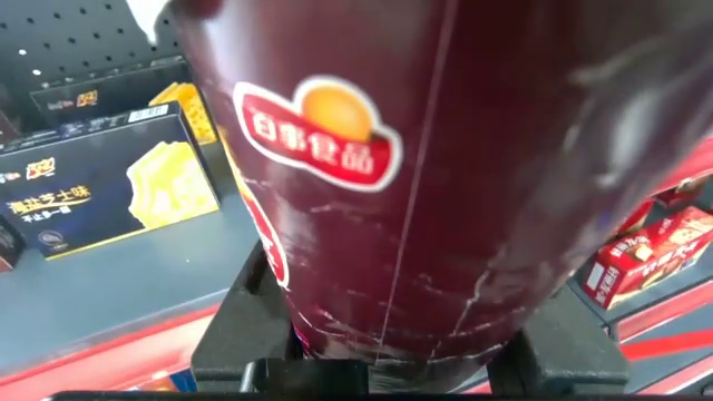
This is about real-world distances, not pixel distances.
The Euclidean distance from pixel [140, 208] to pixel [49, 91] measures 17.2 cm.
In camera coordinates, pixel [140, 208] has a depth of 32.2 cm.
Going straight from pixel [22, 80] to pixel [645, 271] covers 85.2 cm.
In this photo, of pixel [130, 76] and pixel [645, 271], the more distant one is pixel [645, 271].
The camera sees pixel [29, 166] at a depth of 27.3 cm.
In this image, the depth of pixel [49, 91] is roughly 36.4 cm.
